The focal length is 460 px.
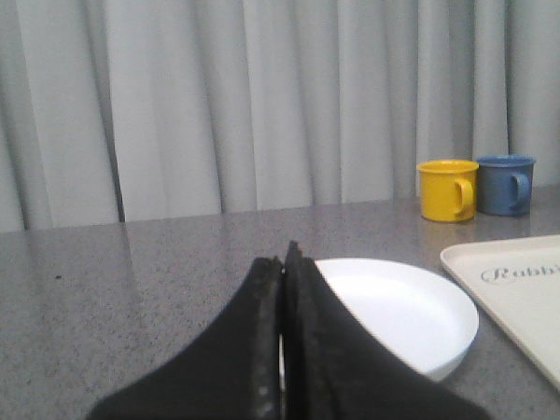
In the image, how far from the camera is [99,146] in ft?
2.265

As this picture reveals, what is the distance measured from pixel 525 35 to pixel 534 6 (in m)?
0.043

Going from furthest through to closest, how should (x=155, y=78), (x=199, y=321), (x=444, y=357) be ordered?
(x=155, y=78)
(x=199, y=321)
(x=444, y=357)

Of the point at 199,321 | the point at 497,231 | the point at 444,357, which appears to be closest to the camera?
the point at 444,357

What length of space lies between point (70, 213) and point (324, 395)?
724mm

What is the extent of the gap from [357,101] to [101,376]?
509 millimetres

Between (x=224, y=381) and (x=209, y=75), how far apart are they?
2.177 ft

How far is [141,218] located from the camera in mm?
723

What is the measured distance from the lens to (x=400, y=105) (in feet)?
2.297

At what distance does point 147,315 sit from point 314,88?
428 mm

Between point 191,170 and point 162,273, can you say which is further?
point 191,170

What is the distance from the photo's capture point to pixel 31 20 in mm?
629

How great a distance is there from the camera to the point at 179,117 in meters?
0.679

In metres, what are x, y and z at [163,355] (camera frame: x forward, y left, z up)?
(0.350, 0.086, -0.107)

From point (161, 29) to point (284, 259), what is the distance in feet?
1.250

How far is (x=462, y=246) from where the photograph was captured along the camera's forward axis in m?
0.470

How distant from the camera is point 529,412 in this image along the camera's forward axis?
0.859ft

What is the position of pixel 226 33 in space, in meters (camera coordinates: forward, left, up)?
(0.664, 0.079, 0.260)

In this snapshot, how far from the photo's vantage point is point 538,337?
0.324 m

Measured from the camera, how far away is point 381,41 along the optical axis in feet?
2.179

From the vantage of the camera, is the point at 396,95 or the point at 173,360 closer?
the point at 173,360

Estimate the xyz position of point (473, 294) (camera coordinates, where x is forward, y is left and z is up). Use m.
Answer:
(0.380, -0.159, -0.069)
